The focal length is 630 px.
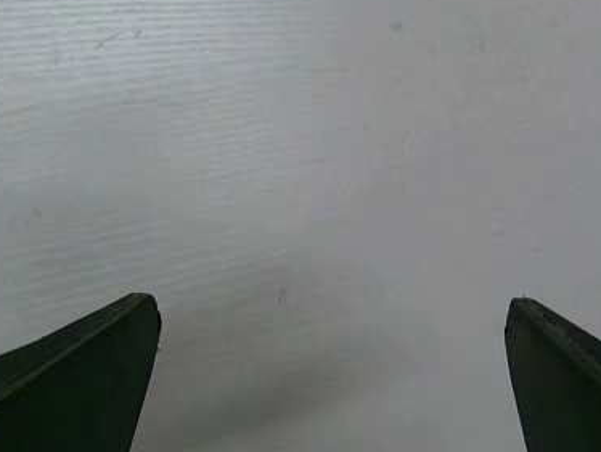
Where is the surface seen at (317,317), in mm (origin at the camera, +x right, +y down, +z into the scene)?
(7, 38, 263)

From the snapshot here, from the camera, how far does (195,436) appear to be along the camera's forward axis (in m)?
0.253

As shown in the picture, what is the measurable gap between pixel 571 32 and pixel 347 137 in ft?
0.396

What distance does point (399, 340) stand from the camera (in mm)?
274

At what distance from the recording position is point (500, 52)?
275 mm

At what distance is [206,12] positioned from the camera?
24.0cm

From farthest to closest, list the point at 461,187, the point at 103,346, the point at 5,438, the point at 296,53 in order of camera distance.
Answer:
the point at 461,187 → the point at 296,53 → the point at 103,346 → the point at 5,438

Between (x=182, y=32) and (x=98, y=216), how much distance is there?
0.074 m

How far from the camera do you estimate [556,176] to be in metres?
0.289

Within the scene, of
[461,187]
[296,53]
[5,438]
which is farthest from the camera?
[461,187]

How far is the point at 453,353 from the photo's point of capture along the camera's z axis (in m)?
0.282

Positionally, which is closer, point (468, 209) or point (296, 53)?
point (296, 53)

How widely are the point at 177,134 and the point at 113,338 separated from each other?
0.127 metres

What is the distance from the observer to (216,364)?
0.253 meters

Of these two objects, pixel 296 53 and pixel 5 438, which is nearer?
pixel 5 438

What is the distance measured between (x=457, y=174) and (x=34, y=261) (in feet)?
0.566

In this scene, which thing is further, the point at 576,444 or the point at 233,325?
the point at 233,325

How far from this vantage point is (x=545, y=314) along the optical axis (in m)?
0.126

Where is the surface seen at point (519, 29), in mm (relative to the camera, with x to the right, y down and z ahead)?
(98, -88, 277)

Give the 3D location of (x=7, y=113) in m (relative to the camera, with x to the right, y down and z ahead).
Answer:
(-0.100, -0.039, 0.226)

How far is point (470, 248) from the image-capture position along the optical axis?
0.917ft

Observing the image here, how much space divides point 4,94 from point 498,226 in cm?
20.5

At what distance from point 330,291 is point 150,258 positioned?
74mm
